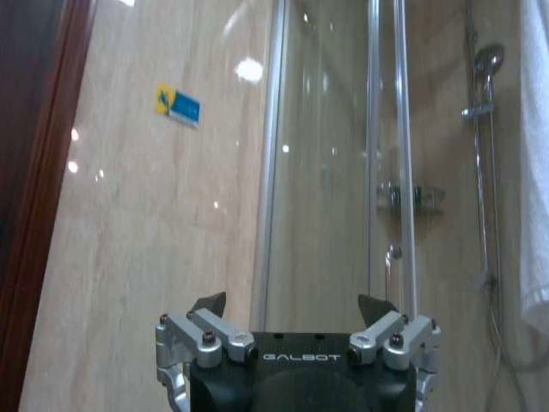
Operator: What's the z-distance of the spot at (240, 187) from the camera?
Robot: 32.8 in
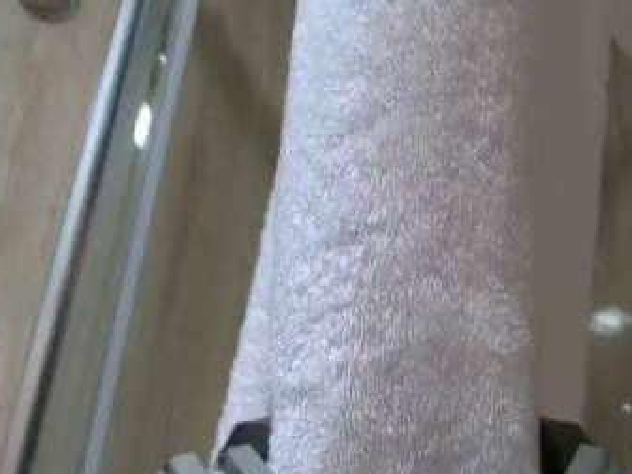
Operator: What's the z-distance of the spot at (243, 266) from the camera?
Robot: 36.5 in
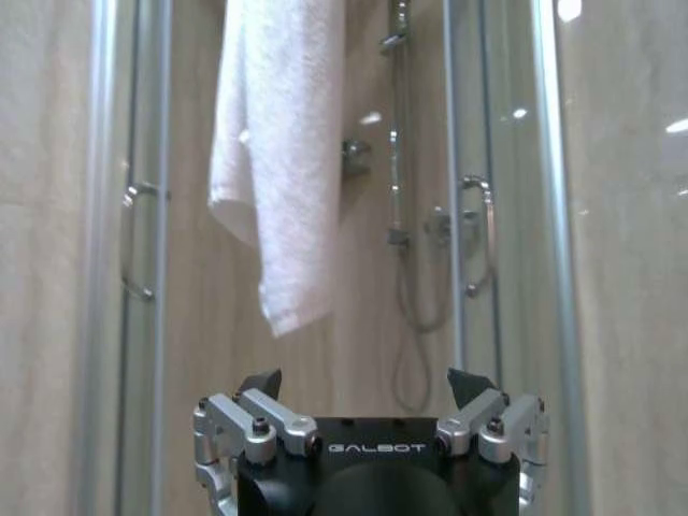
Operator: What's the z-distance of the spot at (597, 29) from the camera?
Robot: 29.6 in
